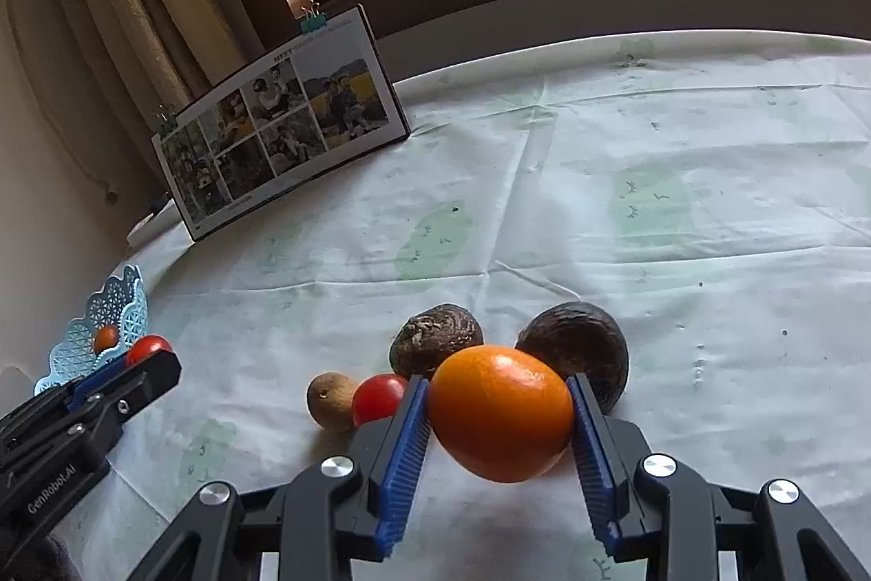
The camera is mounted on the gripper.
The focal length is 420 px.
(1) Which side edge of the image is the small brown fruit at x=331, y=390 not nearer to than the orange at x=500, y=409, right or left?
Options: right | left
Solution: right
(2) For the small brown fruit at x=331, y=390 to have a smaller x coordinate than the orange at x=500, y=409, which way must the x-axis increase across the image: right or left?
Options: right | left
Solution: right
